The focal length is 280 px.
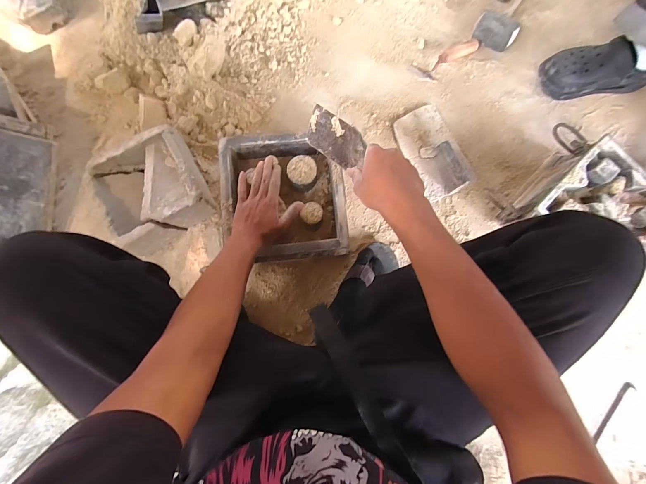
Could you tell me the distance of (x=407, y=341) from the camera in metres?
0.36

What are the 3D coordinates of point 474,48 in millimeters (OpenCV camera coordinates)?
(392, -503, 728)

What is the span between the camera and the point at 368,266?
0.61 metres

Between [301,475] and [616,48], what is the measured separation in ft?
3.24

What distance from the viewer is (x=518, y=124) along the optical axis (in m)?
0.69

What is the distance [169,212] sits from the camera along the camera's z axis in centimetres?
56.2

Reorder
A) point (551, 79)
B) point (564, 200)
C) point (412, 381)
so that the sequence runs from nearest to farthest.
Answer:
point (412, 381) → point (564, 200) → point (551, 79)

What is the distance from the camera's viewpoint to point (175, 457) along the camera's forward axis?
0.21 meters

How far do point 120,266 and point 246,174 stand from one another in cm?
27.7

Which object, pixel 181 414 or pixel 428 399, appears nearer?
pixel 181 414

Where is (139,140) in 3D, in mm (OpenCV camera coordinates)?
(-381, -211, 584)

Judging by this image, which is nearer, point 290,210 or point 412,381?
point 412,381

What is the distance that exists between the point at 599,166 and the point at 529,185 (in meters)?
0.13

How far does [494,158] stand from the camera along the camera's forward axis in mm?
687

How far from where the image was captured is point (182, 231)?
2.131 feet

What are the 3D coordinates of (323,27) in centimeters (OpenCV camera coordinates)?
(0.1, -55.8, 73.3)

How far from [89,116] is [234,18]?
1.406 ft

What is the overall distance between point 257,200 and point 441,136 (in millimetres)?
484

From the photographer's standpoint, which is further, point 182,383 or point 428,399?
point 428,399

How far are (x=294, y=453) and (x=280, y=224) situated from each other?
1.134 ft

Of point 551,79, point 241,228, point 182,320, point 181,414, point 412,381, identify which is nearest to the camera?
point 181,414

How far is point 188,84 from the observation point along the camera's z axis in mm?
659

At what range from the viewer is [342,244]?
539 millimetres
